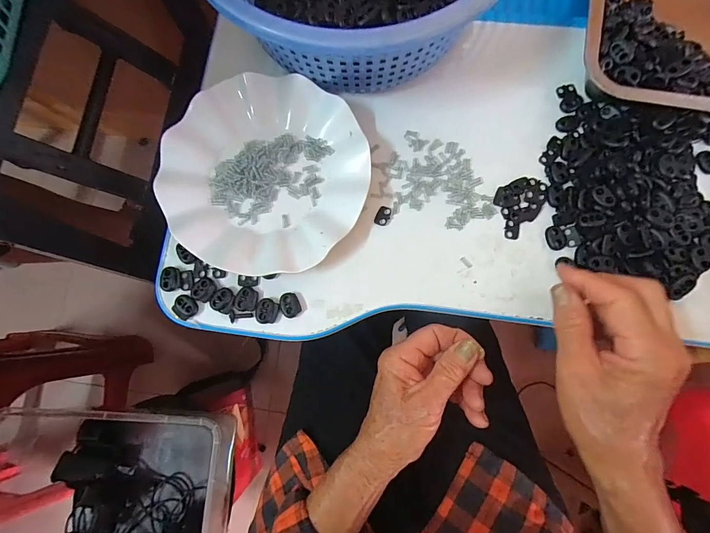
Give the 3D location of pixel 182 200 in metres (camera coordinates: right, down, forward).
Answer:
(-0.152, -0.059, 0.322)

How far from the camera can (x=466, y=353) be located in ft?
0.90

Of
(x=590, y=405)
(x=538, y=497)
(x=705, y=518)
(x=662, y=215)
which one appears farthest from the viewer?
(x=705, y=518)

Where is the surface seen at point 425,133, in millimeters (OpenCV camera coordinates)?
(66, -125, 343)

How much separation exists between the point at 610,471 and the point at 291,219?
0.29 m

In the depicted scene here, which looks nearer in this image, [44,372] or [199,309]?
[199,309]

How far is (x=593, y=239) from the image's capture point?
307 millimetres

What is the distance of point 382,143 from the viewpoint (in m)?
0.34

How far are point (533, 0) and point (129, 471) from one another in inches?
32.51

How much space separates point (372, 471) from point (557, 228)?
0.25 m

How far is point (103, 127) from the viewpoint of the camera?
1.432ft

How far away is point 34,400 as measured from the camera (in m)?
0.95

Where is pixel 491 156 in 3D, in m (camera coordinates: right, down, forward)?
(0.127, -0.102, 0.338)

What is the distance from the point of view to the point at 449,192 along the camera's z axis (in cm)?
33.1

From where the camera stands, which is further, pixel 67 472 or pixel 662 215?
pixel 67 472

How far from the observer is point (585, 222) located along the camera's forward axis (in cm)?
31.0

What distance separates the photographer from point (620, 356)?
22.4 cm

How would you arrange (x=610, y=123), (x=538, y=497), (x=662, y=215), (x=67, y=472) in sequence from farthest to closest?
(x=67, y=472) > (x=538, y=497) > (x=610, y=123) > (x=662, y=215)

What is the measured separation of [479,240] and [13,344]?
1.09 m

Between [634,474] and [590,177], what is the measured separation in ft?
0.74

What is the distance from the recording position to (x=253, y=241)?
318mm

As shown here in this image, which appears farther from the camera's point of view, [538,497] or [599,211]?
[538,497]

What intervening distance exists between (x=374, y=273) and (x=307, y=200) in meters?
0.09
